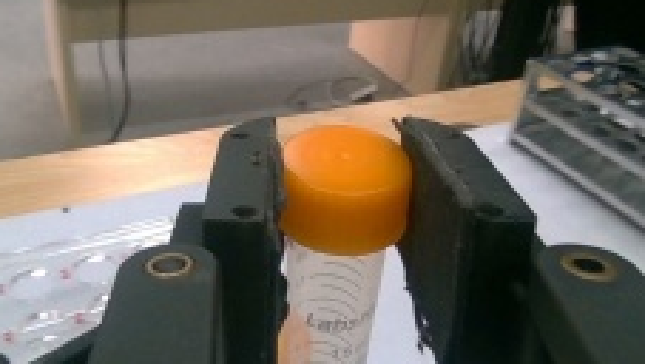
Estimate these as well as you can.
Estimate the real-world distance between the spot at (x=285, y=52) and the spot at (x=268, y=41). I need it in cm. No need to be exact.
Roughly 12 centimeters.
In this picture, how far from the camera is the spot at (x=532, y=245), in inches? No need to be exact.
Roughly 3 inches.
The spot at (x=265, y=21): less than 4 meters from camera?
Yes.
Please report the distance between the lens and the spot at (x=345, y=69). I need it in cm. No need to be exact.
Roughly 233 centimeters.
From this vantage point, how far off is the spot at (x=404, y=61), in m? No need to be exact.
Roughly 2.16 meters.
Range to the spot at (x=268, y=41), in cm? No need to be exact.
Roughly 248 centimeters.
